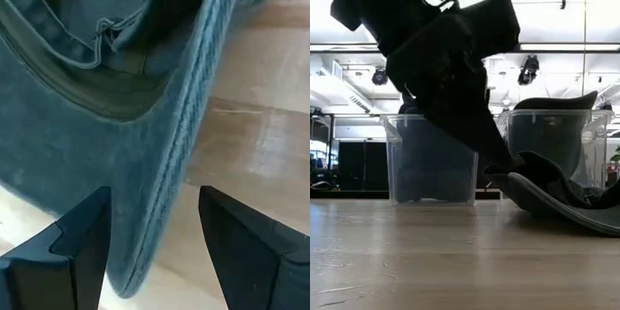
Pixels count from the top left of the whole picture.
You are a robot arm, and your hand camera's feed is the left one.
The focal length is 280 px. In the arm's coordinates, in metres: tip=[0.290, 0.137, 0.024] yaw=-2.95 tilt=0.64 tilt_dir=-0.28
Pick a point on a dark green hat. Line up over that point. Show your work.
Dark green hat: pixel (76, 112)
Where the gripper would land: (162, 202)
Error right in the image ≈ -0.070 m
Error up in the image ≈ 0.038 m
Image right, in the arm's axes = (cos(yaw), sin(yaw)) = (cos(-2.95), sin(-2.95)) = (-0.982, -0.190)
Image up, in the arm's axes = (-sin(yaw), cos(yaw)) = (0.190, -0.982)
Move = error right · image right + error up · image up = -0.070 · (-0.982, -0.190) + 0.038 · (0.190, -0.982) = (0.076, -0.024) m
Target = tip + move = (0.290, 0.137) + (0.076, -0.024) = (0.366, 0.113) m
Distance to move = √(0.076² + (-0.024)²) = 0.080 m
Already lined up (within 0.02 m)? 0.080 ≥ 0.02, so no
